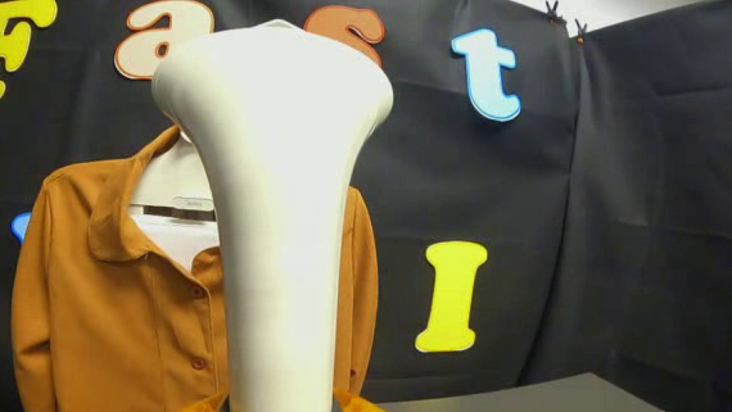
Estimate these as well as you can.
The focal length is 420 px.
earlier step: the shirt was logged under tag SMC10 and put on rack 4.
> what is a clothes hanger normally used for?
it's used for hanging up clothes so they stay neat and don't crease.
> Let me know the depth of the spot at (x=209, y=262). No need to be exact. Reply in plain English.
About 16 inches from the camera.
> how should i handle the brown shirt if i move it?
hold it gently and don't tug the buttons.
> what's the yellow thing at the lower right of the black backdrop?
it's a yellow cutout of the letter i.
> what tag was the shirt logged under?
the shirt was logged under tag SMC10.
